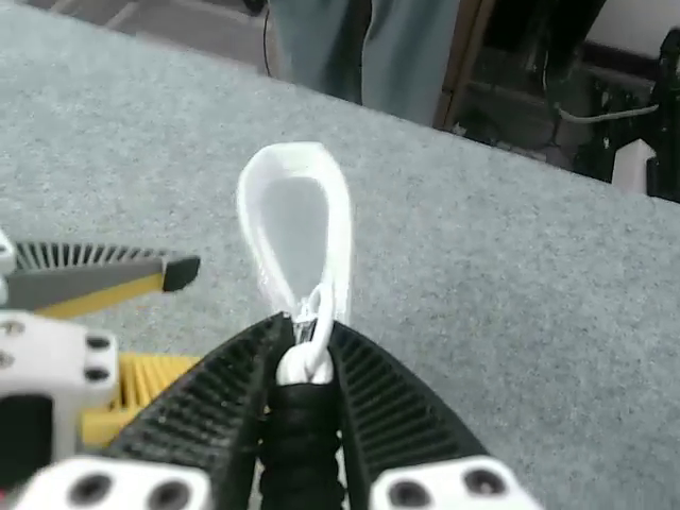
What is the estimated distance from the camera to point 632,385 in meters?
0.364

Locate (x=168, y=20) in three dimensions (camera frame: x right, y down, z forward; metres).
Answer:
(-0.529, -0.730, 1.543)

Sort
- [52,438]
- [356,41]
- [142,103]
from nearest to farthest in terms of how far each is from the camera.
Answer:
[52,438], [142,103], [356,41]

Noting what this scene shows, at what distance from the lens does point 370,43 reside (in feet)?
2.905

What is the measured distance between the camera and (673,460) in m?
0.338

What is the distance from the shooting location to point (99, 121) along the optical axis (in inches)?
19.34

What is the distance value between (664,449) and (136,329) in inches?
15.80

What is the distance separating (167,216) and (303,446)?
0.369m

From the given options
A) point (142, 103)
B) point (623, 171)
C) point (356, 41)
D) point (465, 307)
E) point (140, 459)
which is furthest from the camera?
point (623, 171)

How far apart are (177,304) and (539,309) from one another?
0.294 m

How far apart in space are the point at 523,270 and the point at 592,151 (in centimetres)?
99.6

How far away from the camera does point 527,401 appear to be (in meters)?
0.358

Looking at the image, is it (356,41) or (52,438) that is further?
(356,41)

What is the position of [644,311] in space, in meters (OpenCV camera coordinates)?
(0.252, 0.050, 0.394)

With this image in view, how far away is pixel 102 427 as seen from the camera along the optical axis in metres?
0.109

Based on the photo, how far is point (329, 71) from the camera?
3.193ft

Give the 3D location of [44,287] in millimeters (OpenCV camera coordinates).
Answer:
(-89, 11, 149)

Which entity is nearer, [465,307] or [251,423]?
[251,423]

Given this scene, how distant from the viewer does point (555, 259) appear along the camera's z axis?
0.417 m

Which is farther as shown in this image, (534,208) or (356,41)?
(356,41)

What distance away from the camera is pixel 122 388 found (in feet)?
0.376

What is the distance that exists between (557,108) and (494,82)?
0.622ft

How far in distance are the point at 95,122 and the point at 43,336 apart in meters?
0.447
